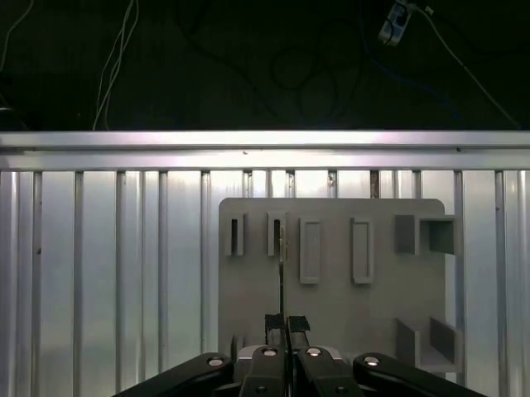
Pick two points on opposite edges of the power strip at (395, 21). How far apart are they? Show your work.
Real span ≈ 6.9 cm
Edges: (387, 18), (406, 26)
Apparent span = √((406 − 387)² + (26 − 18)²) = 21 px
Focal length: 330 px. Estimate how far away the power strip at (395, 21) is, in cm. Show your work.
Distance = focal length × real span ÷ apparent span = 330 × 6.9 ÷ 21 = 108.4 cm
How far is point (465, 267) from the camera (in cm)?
30.6
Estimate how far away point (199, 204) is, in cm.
30.8
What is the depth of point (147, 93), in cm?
114.1
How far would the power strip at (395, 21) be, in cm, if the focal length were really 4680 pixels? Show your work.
Distance = focal length × real span ÷ apparent span = 4680 × 6.9 ÷ 21 = 1537.7 cm
